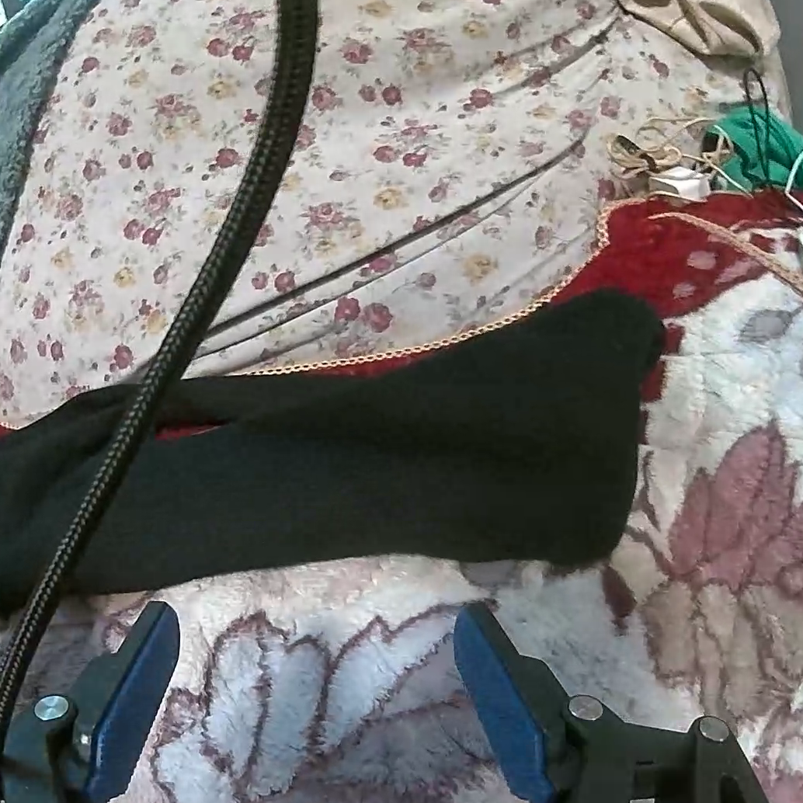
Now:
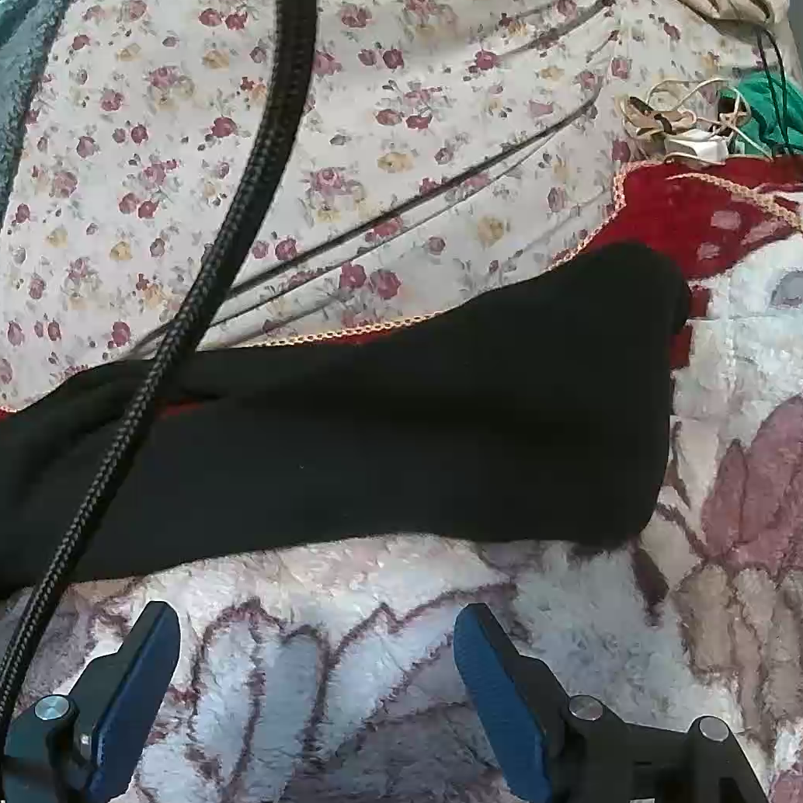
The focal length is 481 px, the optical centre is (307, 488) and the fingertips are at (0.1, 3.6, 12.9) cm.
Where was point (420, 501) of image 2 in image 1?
[410, 524]
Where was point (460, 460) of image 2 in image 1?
[447, 488]
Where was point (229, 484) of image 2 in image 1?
[235, 506]
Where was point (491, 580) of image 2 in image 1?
[474, 596]
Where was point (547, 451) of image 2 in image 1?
[525, 480]
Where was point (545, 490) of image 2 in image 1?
[523, 515]
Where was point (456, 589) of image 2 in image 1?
[442, 604]
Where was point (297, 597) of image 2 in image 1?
[299, 611]
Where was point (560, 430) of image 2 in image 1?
[537, 461]
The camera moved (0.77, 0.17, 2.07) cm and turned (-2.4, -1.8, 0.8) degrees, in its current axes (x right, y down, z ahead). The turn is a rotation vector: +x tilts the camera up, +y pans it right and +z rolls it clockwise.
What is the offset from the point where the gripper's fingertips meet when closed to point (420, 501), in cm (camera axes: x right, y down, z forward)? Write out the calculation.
Match in image 1: (410, 524)
Lens distortion: small
Corrected for the turn = (410, 524) rotated by (2.4, 1.8, -0.8) degrees = (426, 502)
Disparity in x = 426 - 420 = 6 px, too small to triangulate
Depth by eye ≈ 19.1 cm
Right of the camera = (x - centre x) * depth / focal length = (420 - 307) * 19.1 / 481 = 4.5 cm
Down from the camera = (y - centre y) * depth / focal length = (501 - 488) * 19.1 / 481 = 0.5 cm
Offset = (right, down, depth) - fingertips = (4.5, 0.5, 19.1) - (0.1, 3.6, 12.9) = (4.4, -3.1, 6.2) cm
Between the fingers? no
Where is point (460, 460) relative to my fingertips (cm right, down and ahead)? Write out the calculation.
Match in image 1: (447, 488)
Lens distortion: small
Corrected for the turn = (447, 488) rotated by (2.4, 1.8, -0.8) degrees = (464, 466)
Disparity in y = 466 - 460 = 6 px, too small to triangulate
Depth by eye ≈ 18.7 cm
Right of the camera ≈ 6.2 cm
Down from the camera ≈ -1.1 cm
Offset = (right, down, depth) - fingertips = (6.2, -1.1, 18.7) - (0.1, 3.6, 12.9) = (6.1, -4.7, 5.8) cm
Between the fingers? no
